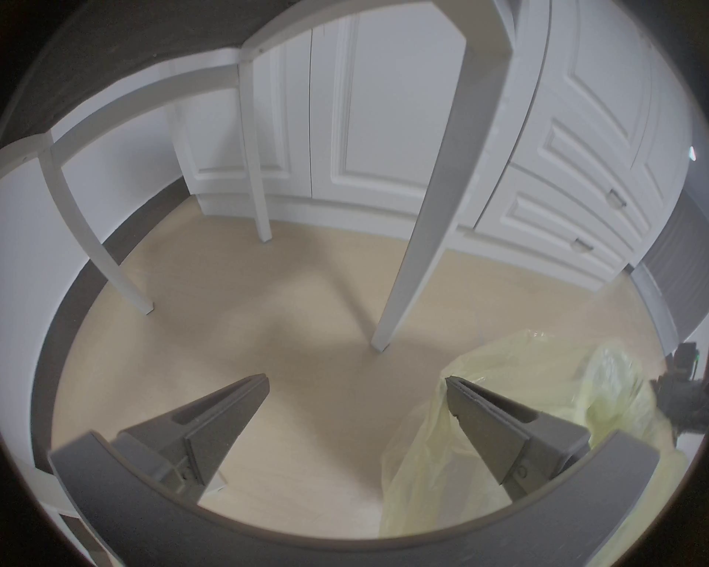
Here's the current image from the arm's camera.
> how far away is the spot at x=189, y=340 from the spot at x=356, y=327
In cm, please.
30.7 cm.
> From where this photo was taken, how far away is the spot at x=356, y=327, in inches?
12.9 in.
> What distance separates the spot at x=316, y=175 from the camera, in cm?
38.2 cm.
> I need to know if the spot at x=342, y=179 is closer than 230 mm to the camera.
No.
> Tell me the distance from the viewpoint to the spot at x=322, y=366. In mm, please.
280 mm.
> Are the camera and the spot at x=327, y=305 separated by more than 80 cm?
No.
